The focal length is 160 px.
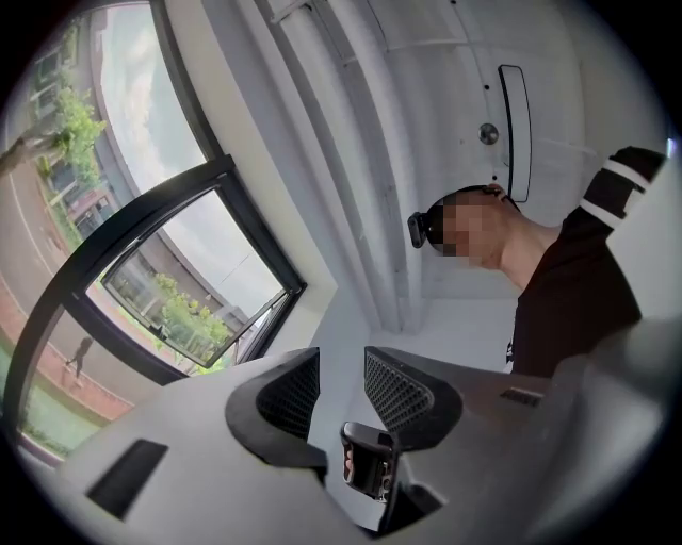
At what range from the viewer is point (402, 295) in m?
1.278

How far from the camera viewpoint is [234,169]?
0.646 metres

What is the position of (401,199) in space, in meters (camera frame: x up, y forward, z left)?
(0.362, 0.729, -0.303)

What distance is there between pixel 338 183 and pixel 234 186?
0.537m

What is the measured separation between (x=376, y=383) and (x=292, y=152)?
2.971 ft

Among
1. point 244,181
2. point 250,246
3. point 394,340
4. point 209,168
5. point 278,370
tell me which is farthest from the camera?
point 394,340

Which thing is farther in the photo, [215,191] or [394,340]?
[394,340]

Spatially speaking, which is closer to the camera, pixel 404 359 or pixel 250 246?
pixel 404 359

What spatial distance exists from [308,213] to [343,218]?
23.7cm

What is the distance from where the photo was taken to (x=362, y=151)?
629mm

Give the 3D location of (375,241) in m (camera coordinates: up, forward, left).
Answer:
(0.186, 0.934, -0.211)

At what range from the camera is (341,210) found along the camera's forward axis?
0.896m

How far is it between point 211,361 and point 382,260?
1293 mm

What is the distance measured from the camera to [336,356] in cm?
102.6

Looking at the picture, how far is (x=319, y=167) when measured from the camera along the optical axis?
0.759 m

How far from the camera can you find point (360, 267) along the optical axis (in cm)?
116.5

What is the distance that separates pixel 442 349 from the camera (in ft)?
4.503
